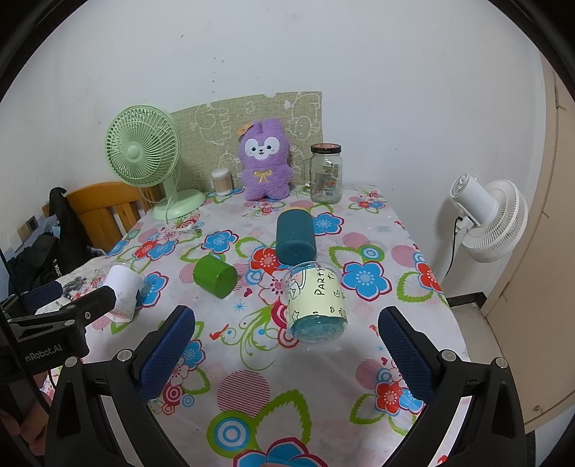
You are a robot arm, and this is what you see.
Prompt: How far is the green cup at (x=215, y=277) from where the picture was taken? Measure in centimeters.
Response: 28.9 cm

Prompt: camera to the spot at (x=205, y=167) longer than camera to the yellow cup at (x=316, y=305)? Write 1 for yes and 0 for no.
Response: 1

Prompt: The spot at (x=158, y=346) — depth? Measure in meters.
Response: 0.072 m

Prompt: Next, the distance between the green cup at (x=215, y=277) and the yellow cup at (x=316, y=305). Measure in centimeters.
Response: 14.9 cm

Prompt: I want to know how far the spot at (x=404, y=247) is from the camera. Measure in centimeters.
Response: 37.5 cm

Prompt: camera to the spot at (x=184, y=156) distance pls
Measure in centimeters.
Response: 61.5 cm

